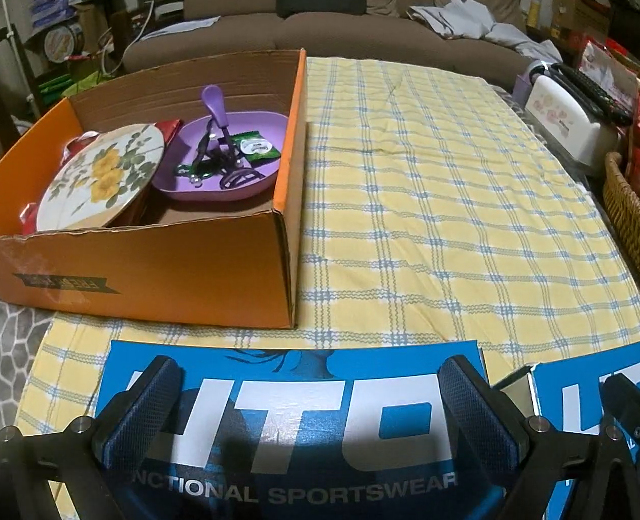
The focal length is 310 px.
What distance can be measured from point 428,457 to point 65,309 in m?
0.241

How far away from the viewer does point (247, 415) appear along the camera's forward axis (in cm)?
9.9

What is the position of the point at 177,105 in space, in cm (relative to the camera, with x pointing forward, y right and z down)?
(29.4, -15.9, -17.4)

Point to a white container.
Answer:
[567,118]

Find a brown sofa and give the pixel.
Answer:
[343, 31]

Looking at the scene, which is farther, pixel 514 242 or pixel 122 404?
pixel 514 242

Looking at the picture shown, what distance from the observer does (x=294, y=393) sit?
106 millimetres

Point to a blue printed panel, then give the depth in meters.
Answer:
(298, 438), 0.094 meters

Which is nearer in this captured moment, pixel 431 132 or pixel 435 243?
pixel 435 243

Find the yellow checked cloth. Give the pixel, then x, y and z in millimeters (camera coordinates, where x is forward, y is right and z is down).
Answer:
[445,214], at (252, 108, -39)

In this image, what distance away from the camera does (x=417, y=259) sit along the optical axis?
0.723 feet

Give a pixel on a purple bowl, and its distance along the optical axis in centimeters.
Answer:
(222, 159), 27.2 centimeters

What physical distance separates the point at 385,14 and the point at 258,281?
4.964ft

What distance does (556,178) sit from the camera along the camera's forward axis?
30.7cm

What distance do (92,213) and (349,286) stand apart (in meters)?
0.204

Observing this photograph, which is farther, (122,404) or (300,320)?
(300,320)

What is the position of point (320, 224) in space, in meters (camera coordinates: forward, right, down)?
(0.239, 0.001, -0.027)

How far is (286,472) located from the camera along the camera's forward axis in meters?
0.086

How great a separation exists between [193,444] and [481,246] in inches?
9.40

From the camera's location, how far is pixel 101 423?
59 millimetres

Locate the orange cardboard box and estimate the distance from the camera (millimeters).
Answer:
(156,265), 128 millimeters

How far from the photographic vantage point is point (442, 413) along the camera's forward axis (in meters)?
0.099

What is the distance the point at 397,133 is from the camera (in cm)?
33.4
